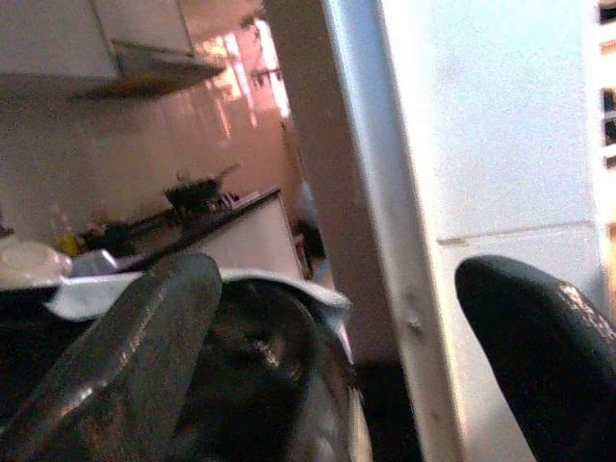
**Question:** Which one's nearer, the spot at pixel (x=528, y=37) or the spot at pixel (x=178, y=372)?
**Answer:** Of the spot at pixel (x=528, y=37) and the spot at pixel (x=178, y=372), the shallower in depth is the spot at pixel (x=178, y=372).

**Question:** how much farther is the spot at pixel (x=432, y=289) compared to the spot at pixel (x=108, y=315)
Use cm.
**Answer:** Measured from the camera, the spot at pixel (x=432, y=289) sits behind the spot at pixel (x=108, y=315) by 29.5 cm.

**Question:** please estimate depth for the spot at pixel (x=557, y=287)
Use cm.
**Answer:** The camera sees the spot at pixel (x=557, y=287) at a depth of 7.1 cm.

